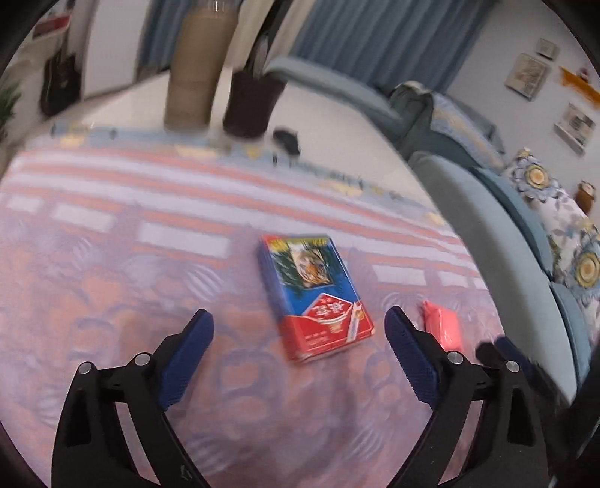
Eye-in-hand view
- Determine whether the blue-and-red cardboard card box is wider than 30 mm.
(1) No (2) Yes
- (2)
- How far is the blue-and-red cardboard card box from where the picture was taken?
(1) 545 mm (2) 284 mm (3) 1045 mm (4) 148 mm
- (4)
